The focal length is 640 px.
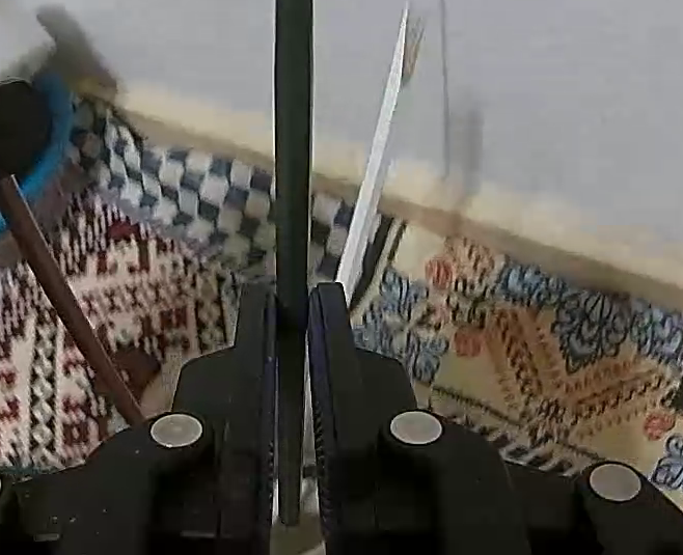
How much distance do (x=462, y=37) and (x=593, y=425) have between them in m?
0.19

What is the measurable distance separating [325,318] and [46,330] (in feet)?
0.99

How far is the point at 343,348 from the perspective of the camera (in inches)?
4.11

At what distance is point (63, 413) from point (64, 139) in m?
0.17

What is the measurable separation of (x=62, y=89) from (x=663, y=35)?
0.38 meters

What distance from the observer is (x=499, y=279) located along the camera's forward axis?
1.061 feet

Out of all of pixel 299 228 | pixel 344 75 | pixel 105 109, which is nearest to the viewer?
pixel 299 228

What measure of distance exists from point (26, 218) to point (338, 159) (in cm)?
23.6

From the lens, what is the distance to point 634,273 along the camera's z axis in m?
0.29

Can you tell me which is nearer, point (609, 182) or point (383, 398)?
point (383, 398)

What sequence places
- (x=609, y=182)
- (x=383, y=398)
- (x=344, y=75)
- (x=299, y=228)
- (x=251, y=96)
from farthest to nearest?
(x=251, y=96) → (x=344, y=75) → (x=609, y=182) → (x=299, y=228) → (x=383, y=398)

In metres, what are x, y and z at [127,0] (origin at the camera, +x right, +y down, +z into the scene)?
(-0.125, -0.160, 0.335)

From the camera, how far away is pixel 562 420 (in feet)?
0.97

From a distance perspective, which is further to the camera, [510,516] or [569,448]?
[569,448]

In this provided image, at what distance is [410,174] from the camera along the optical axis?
0.33m

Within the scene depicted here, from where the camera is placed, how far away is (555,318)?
1.019ft

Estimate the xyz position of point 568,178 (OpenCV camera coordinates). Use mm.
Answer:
(106, -42, 284)

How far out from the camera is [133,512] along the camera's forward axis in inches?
2.69

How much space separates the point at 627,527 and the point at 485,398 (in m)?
0.24

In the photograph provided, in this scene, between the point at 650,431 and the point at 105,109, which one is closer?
the point at 650,431

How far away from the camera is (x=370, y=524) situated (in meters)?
0.07

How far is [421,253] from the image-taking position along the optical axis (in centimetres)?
34.0

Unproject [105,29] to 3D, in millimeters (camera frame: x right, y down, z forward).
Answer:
(-152, -157, 370)
